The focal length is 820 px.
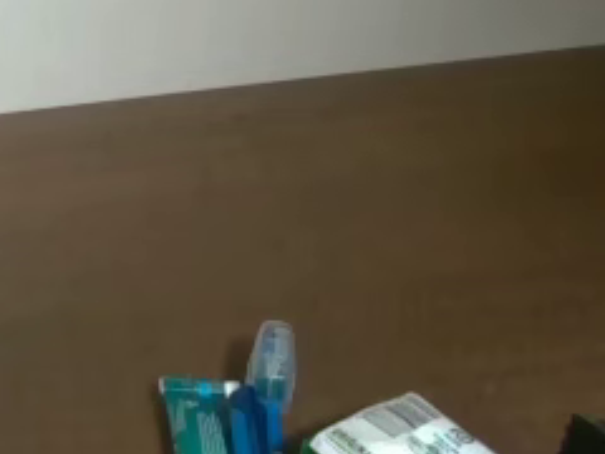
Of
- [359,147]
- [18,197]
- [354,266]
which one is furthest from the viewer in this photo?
[359,147]

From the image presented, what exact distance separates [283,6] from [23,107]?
0.208 meters

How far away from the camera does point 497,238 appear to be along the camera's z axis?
0.460 metres

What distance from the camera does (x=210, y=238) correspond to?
0.452 m

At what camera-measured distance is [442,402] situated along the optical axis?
0.355 meters

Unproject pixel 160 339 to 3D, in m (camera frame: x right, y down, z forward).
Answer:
(-0.067, 0.052, 0.380)

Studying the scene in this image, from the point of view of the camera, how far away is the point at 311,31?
24.58 inches

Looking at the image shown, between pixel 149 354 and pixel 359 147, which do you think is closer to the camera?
pixel 149 354

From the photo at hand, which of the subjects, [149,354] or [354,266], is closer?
[149,354]

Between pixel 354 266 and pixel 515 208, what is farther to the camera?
pixel 515 208

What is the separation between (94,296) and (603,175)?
0.303m

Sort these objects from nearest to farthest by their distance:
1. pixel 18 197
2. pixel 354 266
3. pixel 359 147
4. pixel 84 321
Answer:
pixel 84 321 < pixel 354 266 < pixel 18 197 < pixel 359 147

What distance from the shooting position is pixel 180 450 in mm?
305

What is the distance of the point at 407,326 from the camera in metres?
0.396

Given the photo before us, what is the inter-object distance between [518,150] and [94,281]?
279 millimetres

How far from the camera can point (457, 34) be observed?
66.0 centimetres

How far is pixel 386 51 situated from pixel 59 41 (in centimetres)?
25.0

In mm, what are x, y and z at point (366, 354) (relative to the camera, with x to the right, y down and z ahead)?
(25, 55, 379)

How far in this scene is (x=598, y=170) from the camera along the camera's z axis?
1.730ft

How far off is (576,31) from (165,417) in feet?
1.615

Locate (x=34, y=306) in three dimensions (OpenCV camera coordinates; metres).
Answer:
(-0.134, 0.041, 0.395)

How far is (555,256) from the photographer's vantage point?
0.448 m

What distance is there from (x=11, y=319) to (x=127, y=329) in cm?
6.0
